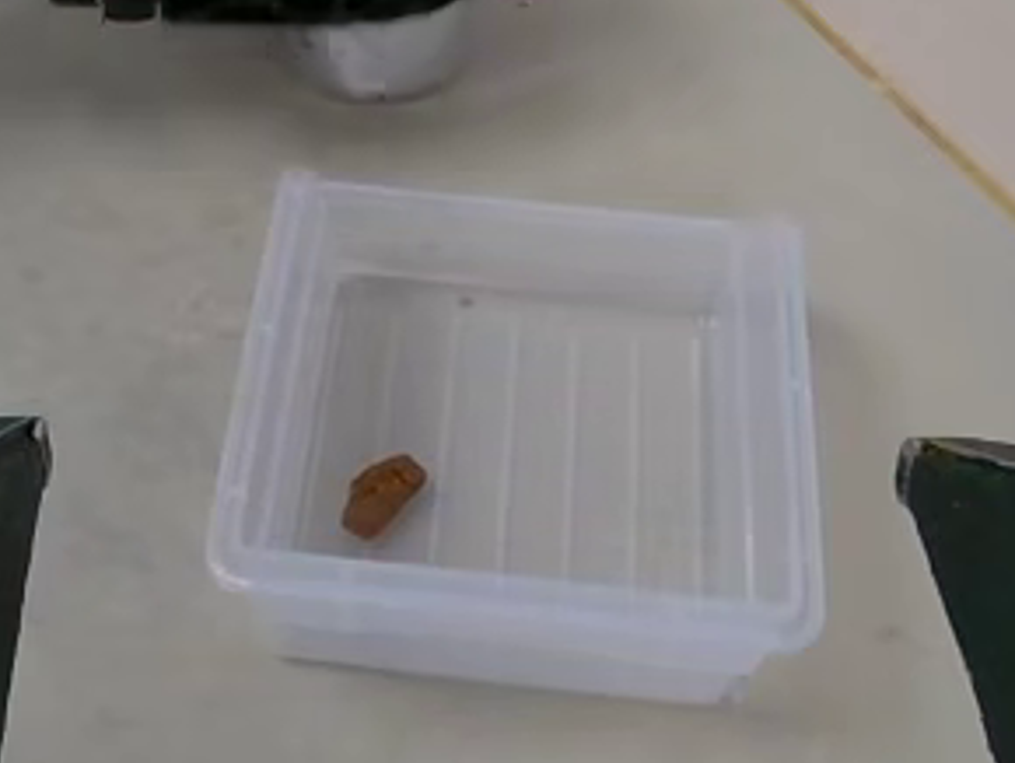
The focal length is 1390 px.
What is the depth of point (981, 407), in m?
0.30
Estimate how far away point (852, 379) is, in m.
0.30
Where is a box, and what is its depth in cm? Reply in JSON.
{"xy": [589, 372], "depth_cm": 30.4}
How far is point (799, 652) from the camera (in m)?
0.27
